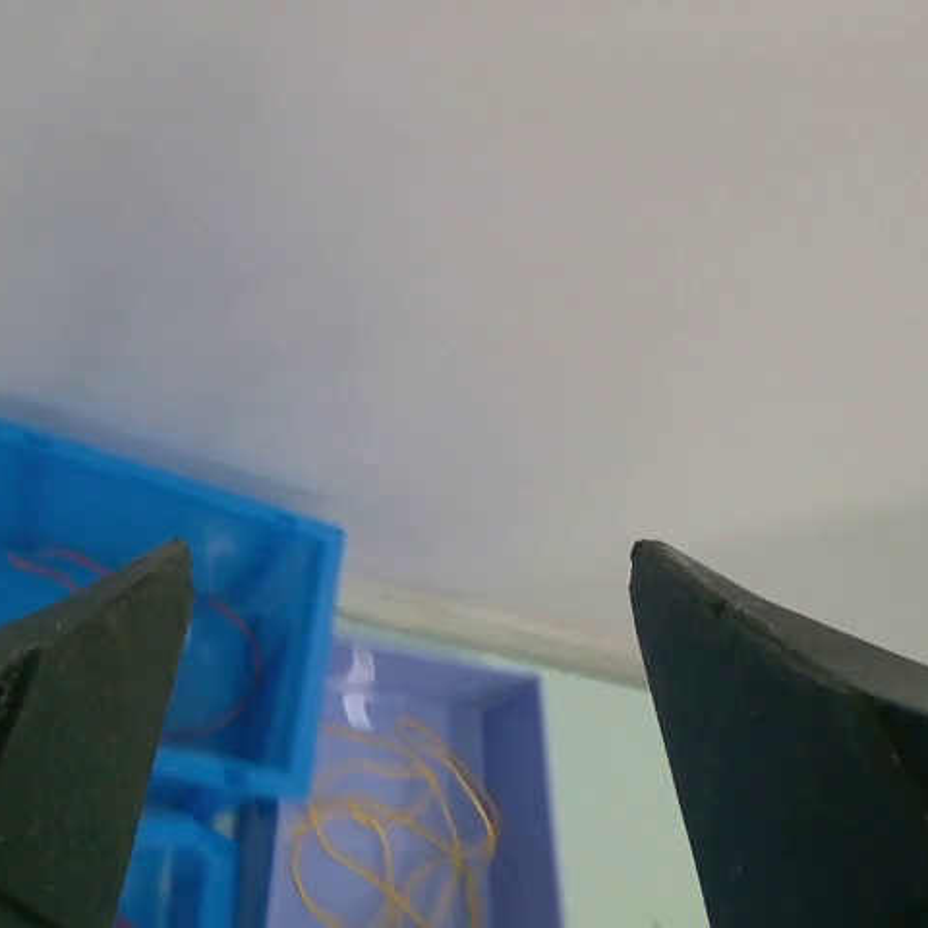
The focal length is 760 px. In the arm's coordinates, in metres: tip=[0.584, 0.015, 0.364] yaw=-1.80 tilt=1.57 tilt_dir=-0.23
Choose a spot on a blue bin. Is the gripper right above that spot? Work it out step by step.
Blue bin: at (4, 517)
Where the gripper would land: (175, 834)
Gap right in the picture: about -0.117 m
Gap up in the picture: about 0.169 m
Picture right, in the arm's axes = (cos(yaw), sin(yaw)) = (cos(-1.80), sin(-1.80)) = (-0.227, -0.974)
Picture up, in the arm's axes = (-sin(yaw), cos(yaw)) = (0.974, -0.227)
Move = gap right * picture right + gap up * picture up = -0.117 * (-0.227, -0.974) + 0.169 * (0.974, -0.227) = (0.191, 0.076) m
Target = tip + move = (0.584, 0.015) + (0.191, 0.076) = (0.775, 0.091) m
Distance to move = sqrt(0.191^2 + 0.076^2) = 0.206 m
Lined up (within 0.02 m)? 0.206 >= 0.02, so no
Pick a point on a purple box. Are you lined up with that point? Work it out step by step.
Purple box: at (484, 714)
Where the gripper would land: (175, 834)
Gap right in the picture: about 0.209 m
Gap up in the picture: about 0.121 m
Picture right, in the arm's axes = (cos(yaw), sin(yaw)) = (cos(-1.80), sin(-1.80)) = (-0.227, -0.974)
Picture up, in the arm's axes = (-sin(yaw), cos(yaw)) = (0.974, -0.227)
Move = gap right * picture right + gap up * picture up = 0.209 * (-0.227, -0.974) + 0.121 * (0.974, -0.227) = (0.070, -0.231) m
Target = tip + move = (0.584, 0.015) + (0.070, -0.231) = (0.654, -0.216) m
Distance to move = sqrt(0.070^2 + (-0.231)^2) = 0.241 m
Lined up (within 0.02 m)? 0.241 >= 0.02, so no
